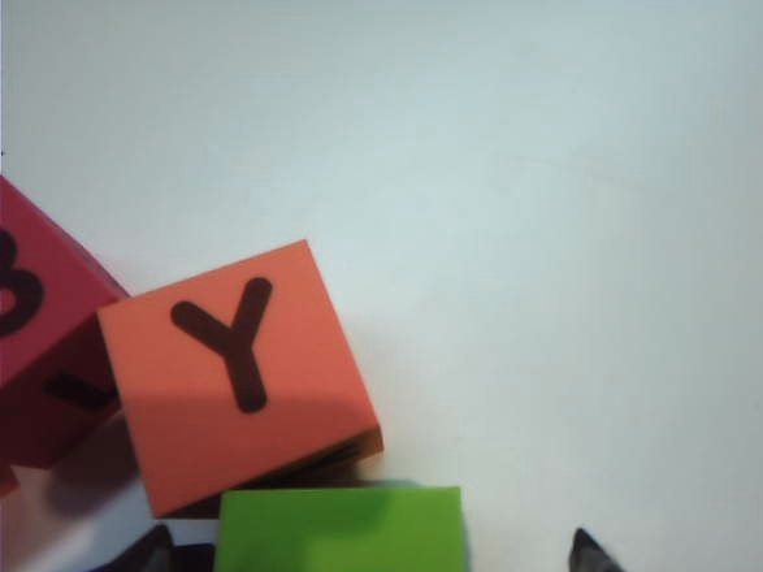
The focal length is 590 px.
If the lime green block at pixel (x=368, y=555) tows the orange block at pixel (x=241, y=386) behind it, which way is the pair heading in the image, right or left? right
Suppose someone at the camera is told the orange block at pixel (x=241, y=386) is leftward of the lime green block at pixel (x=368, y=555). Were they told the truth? yes
